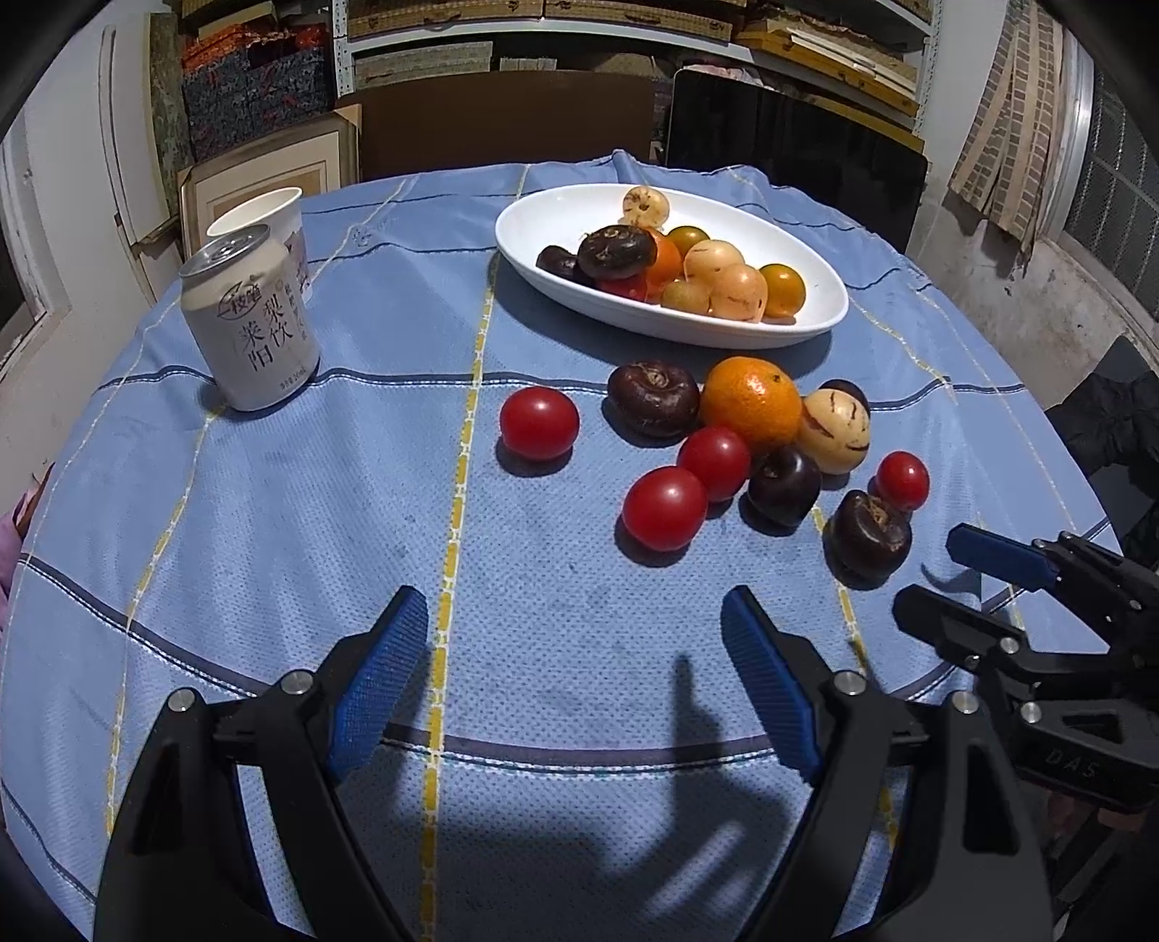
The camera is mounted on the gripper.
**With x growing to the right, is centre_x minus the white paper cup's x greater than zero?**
Yes

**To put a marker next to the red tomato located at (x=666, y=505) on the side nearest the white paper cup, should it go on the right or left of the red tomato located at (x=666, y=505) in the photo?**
Left

